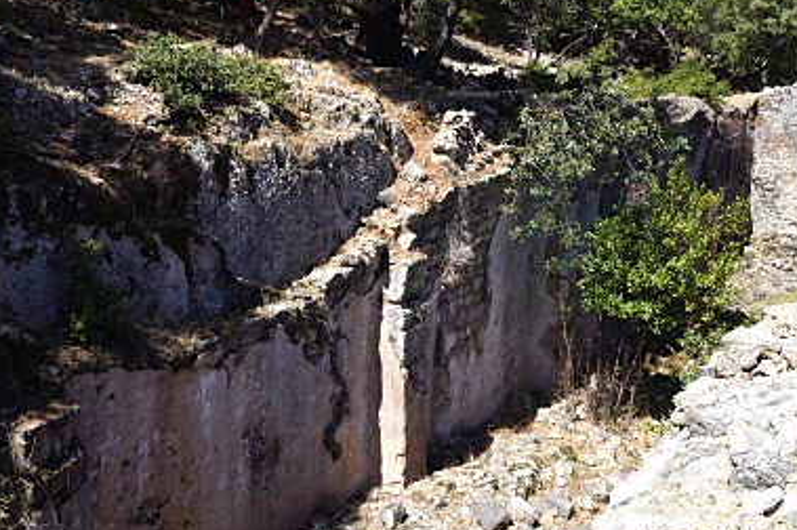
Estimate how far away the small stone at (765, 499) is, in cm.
496.1
